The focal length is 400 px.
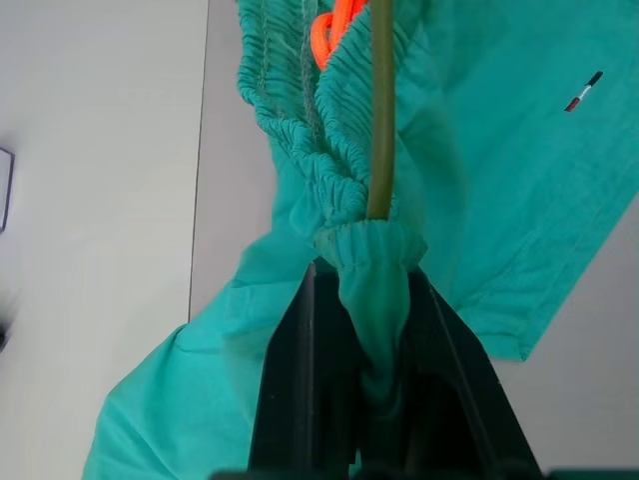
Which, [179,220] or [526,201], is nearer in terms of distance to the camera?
[526,201]

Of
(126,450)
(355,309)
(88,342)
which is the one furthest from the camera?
(88,342)

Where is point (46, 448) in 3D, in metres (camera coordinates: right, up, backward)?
(-0.201, -0.152, -0.285)

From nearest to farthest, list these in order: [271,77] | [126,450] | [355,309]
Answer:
[355,309], [271,77], [126,450]

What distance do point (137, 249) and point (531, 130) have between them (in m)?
0.292

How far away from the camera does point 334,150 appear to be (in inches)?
3.49

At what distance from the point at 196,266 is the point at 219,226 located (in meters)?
0.034

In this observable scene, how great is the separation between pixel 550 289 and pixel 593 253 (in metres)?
0.029

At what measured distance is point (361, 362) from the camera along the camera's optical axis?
0.063 meters

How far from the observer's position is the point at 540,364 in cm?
20.0

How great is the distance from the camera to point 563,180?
21.7 centimetres

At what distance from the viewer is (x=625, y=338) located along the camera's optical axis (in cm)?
19.1

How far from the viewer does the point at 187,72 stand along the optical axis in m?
0.352

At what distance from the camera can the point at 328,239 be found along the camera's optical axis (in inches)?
2.65

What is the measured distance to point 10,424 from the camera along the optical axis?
0.991 feet

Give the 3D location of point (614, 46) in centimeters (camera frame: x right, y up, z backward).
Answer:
(17.2, 11.4, -22.6)

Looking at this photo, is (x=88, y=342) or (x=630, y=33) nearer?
(x=630, y=33)

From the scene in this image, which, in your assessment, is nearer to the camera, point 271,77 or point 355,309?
point 355,309

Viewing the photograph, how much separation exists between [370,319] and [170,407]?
0.199 m

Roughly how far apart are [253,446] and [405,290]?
3.4cm

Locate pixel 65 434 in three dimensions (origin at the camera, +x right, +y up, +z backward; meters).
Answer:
(-0.186, -0.141, -0.284)

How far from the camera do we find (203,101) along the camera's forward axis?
0.336 metres

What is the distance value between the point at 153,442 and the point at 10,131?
0.388 meters
